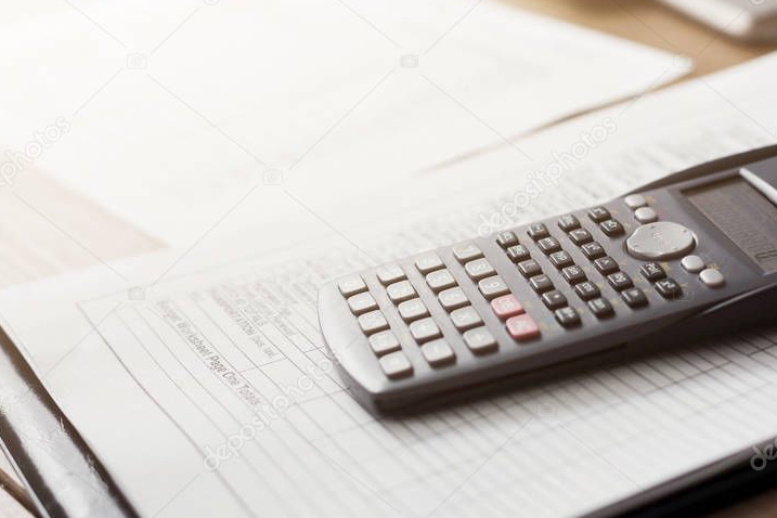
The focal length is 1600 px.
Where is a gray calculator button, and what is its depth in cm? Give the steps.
Location: (660, 242)
Edge pixels: (626, 245), (695, 237)
Apparent size = √((695 − 626)² + (245 − 237)²) = 69 px
True size ≈ 1.6 cm
Distance = focal length × true size ÷ apparent size = 1600 × 1.6 ÷ 69 = 37.1 cm
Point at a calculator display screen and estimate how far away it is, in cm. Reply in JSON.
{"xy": [755, 224], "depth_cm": 37.6}
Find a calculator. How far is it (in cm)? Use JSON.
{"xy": [616, 279], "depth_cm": 36.1}
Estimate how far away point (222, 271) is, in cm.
40.0
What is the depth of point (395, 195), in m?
0.43
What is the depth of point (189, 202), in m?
0.45
